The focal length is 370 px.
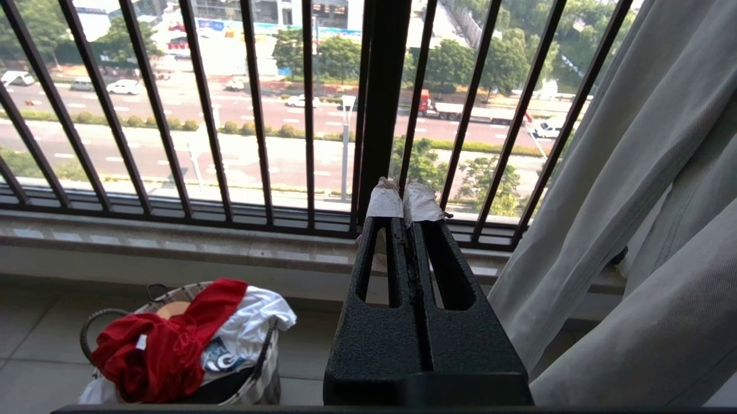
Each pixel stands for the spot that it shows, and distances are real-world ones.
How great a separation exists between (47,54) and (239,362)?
0.85 metres

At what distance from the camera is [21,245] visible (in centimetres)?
114.5

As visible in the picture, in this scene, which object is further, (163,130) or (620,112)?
(163,130)

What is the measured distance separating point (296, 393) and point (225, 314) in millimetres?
400

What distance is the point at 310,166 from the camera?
3.283ft

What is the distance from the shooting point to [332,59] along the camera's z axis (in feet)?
2.83

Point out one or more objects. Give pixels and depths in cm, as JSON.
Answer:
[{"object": "red T-shirt", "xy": [156, 351], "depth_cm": 74.1}, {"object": "white T-shirt", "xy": [247, 322], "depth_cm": 86.5}, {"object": "white woven basket", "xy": [253, 368], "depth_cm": 81.9}]

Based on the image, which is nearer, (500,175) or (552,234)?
(552,234)

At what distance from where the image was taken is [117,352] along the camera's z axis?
721 millimetres

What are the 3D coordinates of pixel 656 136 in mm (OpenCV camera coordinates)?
(288, -76, 379)

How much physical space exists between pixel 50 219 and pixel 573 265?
1.44 metres

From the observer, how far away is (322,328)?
125.3 centimetres

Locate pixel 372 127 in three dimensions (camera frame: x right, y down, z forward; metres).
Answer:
(0.000, -0.211, 0.946)

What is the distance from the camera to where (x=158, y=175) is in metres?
1.11

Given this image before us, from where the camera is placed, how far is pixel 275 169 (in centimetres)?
107.5

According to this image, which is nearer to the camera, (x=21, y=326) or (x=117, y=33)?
(x=117, y=33)

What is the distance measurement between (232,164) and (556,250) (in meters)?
0.86

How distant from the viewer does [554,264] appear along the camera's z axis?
21.12 inches
